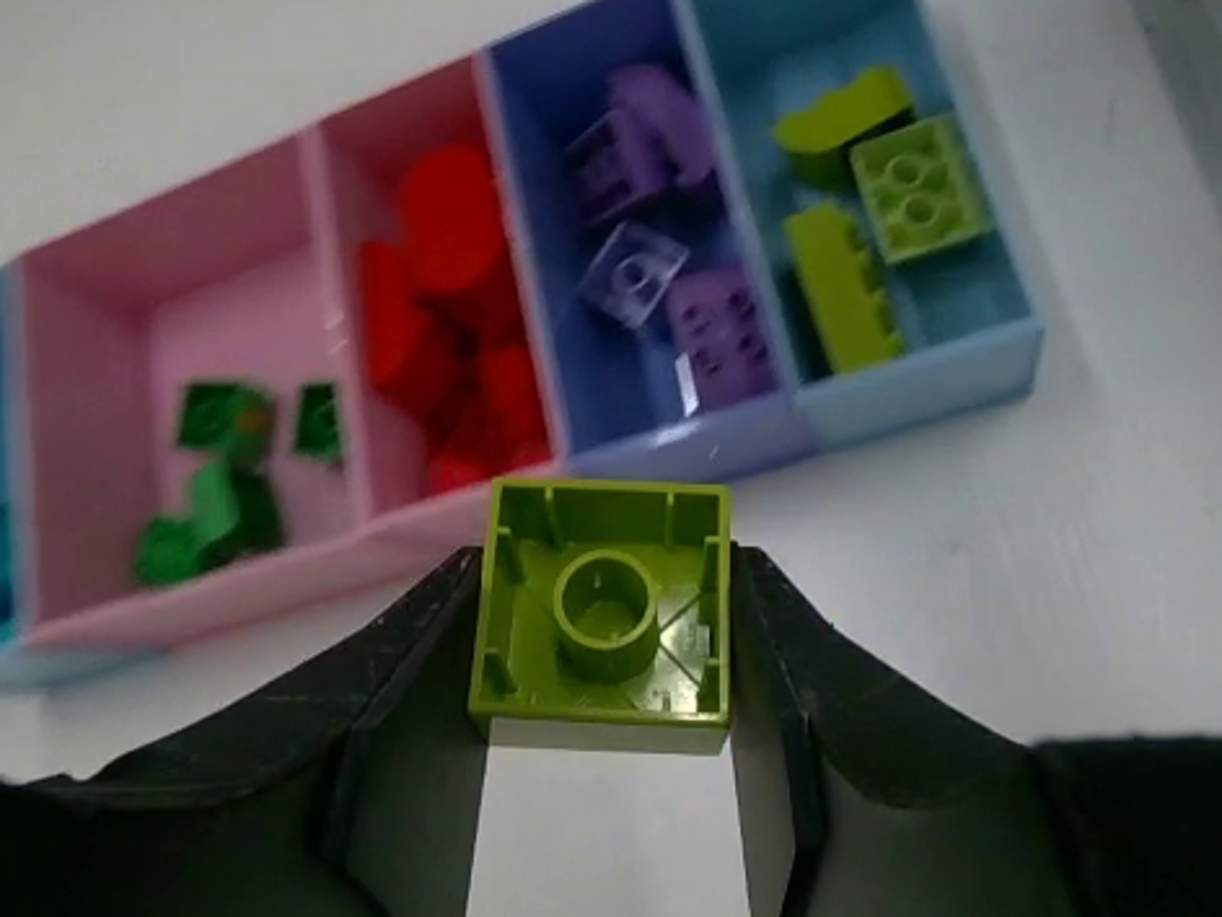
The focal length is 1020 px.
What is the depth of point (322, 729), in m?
0.082
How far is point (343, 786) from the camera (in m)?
0.076
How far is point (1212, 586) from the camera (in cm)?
32.2
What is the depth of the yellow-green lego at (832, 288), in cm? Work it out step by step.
Actual size ≈ 2.9 cm
Edges: (805, 298), (881, 272)
Apparent size = √((881 - 805)² + (298 - 272)²) = 80 px
Distance = focal length × actual size / apparent size = 1020 × 2.9 / 80 = 37.0 cm
